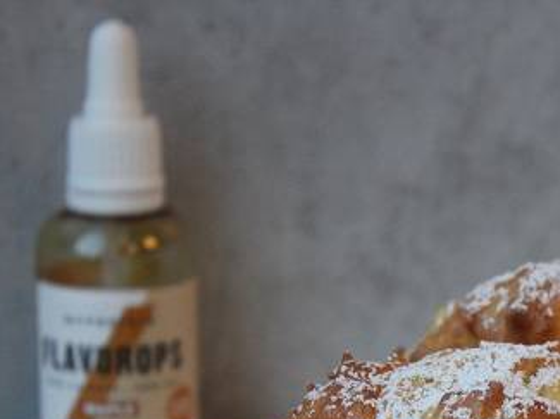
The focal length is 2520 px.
Query: How far does the white dropper cap extend at its longest? Answer in cm. Digits only.
Result: 4.7
Query: will need to grip the white dropper cap, how wide is it
Answer in cm. Digits only.
Result: 2.2
Query: What distance is the small glass bottle from the camera at? Answer in cm. Digits only.
Result: 62.1
